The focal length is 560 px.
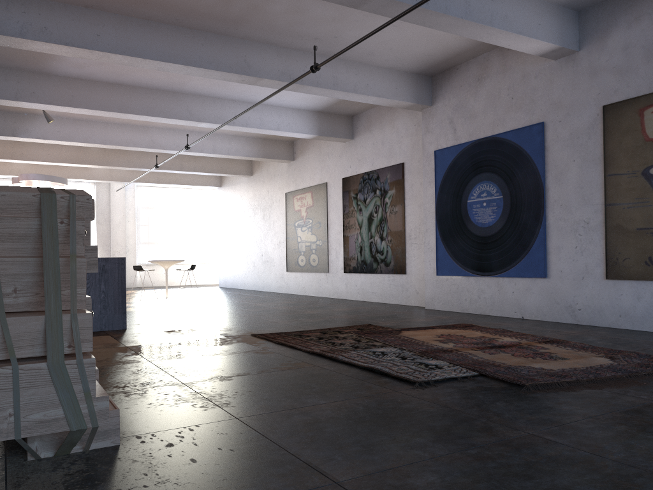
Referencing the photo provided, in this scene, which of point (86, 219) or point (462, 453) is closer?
point (462, 453)

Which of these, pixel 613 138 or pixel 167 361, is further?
pixel 613 138

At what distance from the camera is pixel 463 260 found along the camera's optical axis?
29.5ft

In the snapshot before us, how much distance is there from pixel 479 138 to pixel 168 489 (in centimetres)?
751

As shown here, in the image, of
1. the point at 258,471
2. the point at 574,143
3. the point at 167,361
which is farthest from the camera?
the point at 574,143

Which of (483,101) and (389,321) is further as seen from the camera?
(483,101)

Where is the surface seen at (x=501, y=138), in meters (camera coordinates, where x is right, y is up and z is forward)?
(2.21, 1.75, 8.28)

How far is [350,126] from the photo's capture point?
1216 centimetres

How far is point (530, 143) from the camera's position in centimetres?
784

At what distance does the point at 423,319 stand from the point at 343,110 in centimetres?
545

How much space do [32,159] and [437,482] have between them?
1484 centimetres

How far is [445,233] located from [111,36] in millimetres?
5617

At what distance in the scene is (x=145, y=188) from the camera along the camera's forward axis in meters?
21.2

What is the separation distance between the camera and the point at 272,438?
278 centimetres

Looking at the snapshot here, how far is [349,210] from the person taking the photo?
1238 cm

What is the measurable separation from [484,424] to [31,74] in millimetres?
9218

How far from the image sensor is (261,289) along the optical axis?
16.6 meters

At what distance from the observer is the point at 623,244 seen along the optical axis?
6674 millimetres

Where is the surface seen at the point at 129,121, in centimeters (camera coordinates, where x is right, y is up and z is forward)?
(-483, 296, 1230)

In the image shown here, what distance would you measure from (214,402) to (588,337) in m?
4.24

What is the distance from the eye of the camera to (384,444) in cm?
267

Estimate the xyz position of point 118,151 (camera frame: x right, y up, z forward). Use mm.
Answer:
(-6219, 2839, 15155)

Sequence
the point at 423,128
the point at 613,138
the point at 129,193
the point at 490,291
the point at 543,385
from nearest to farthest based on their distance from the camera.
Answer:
1. the point at 543,385
2. the point at 613,138
3. the point at 490,291
4. the point at 423,128
5. the point at 129,193
